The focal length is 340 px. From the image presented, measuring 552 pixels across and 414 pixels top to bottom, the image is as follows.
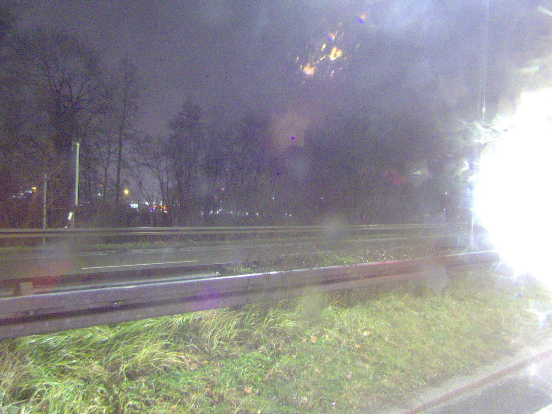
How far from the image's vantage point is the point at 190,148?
132 ft

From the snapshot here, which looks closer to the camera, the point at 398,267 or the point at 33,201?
the point at 398,267

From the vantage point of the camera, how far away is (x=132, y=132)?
117ft

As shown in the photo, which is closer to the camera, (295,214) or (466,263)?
(466,263)

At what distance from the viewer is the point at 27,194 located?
39.0 ft

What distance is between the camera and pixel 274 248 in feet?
13.3

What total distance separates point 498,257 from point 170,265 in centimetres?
701

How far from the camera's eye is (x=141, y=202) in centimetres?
1639

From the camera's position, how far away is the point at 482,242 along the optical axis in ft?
23.7

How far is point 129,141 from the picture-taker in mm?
36003

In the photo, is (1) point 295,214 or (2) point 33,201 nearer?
(2) point 33,201

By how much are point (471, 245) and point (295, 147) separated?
5236 cm

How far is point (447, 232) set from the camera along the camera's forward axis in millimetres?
25856

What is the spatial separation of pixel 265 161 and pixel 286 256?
48.0 metres

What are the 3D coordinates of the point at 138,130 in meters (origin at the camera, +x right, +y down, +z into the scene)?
(-17.44, -9.26, 42.38)

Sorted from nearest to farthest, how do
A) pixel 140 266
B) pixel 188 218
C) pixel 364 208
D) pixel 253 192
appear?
pixel 140 266 < pixel 188 218 < pixel 253 192 < pixel 364 208

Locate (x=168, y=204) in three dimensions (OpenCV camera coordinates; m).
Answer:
(-5.68, -0.11, 17.73)

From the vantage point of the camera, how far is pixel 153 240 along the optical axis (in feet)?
44.2

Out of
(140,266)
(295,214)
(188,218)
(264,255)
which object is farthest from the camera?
(295,214)

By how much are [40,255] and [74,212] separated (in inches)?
87.9

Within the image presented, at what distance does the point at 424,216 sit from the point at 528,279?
80.7ft

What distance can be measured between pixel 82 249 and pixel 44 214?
427 cm

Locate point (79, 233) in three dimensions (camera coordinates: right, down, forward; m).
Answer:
(-7.01, 0.90, 11.84)
